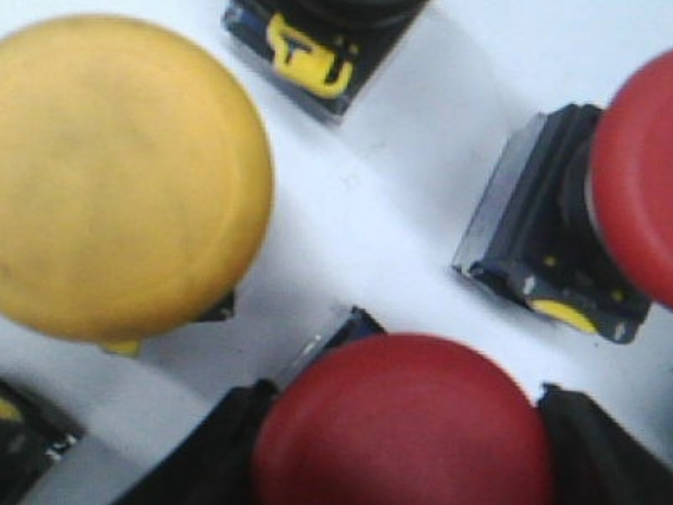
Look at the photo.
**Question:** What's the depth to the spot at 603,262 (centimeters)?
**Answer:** 13.0 cm

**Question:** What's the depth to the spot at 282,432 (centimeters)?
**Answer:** 10.2 cm

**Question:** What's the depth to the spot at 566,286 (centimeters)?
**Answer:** 13.8 cm

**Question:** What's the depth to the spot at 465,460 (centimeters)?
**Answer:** 10.0 cm

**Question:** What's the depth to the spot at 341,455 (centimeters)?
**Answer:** 10.0 cm

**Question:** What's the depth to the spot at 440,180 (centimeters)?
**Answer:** 17.8 cm

